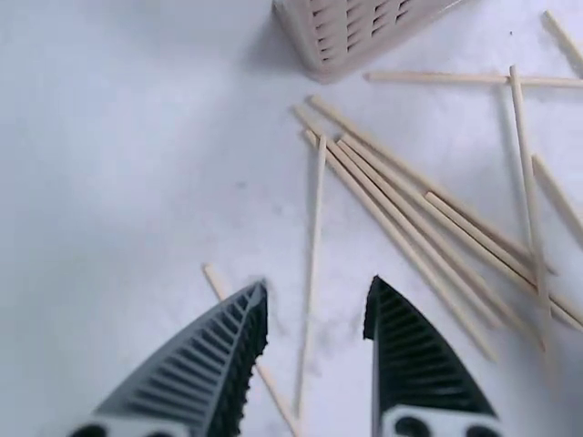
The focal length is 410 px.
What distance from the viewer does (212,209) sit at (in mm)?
273

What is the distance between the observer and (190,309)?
28.3 cm

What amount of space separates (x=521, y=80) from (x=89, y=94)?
26.9 centimetres

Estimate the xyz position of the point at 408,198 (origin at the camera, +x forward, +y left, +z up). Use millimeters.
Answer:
(258, -78, 10)

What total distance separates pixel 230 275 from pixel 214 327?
0.547 ft

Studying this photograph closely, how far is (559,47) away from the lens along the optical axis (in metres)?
0.24

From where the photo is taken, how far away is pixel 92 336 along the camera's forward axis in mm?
295

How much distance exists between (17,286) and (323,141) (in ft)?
0.79

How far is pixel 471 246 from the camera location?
255mm

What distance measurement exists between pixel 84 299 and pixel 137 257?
2.00 inches

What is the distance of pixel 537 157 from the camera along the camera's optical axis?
24.6 centimetres

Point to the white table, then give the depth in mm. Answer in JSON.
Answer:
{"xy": [119, 137], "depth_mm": 276}

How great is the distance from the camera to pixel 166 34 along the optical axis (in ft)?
0.86

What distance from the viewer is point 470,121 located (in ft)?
0.81

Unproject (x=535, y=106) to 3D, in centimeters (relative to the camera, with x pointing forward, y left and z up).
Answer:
(24.4, -14.8, 6.3)
